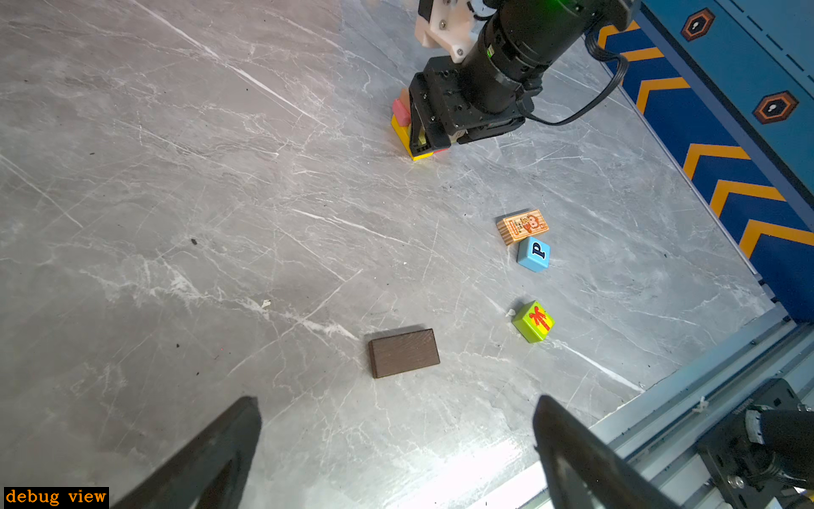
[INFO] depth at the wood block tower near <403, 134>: 36 cm
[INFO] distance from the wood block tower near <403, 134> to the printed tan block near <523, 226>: 18 cm
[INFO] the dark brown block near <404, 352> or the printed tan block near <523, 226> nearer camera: the dark brown block
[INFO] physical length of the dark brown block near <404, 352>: 6 cm
